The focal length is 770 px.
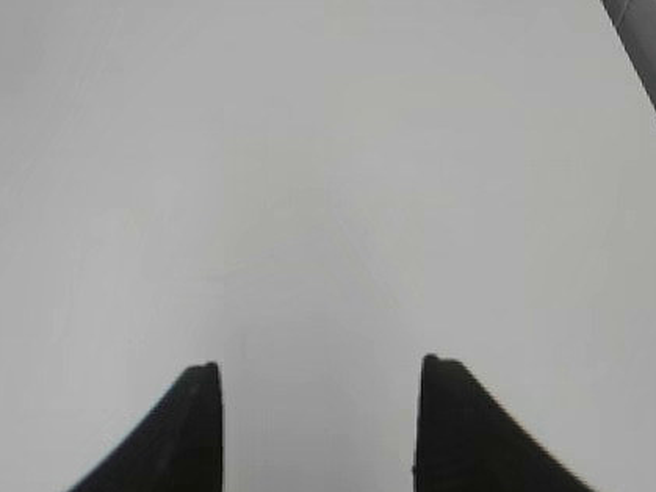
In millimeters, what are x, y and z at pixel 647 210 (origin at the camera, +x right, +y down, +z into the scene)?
(180, -20, 436)

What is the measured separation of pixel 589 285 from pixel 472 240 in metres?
0.065

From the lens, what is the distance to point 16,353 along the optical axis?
0.361 metres

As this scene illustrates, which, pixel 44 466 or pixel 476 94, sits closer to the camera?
pixel 44 466

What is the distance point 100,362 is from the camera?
36.1cm

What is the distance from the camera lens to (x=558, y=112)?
18.80 inches

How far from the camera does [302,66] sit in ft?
1.594

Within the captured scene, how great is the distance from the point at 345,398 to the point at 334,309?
4.8 cm

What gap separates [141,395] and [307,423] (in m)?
0.077

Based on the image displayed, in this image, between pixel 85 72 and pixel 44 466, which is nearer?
pixel 44 466

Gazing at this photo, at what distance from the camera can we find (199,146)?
44.2 centimetres

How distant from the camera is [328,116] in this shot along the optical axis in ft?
1.517

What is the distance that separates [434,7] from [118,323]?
0.308 metres

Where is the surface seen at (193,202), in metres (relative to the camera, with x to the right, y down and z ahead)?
(-0.073, -0.023, 0.419)

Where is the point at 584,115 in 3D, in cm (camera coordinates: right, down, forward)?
(15.9, -8.1, 47.8)

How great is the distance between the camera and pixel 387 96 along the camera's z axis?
475 millimetres

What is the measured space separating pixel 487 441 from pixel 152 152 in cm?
37.3

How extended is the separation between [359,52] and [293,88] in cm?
5.5

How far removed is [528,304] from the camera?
395mm

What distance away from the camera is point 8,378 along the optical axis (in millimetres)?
354
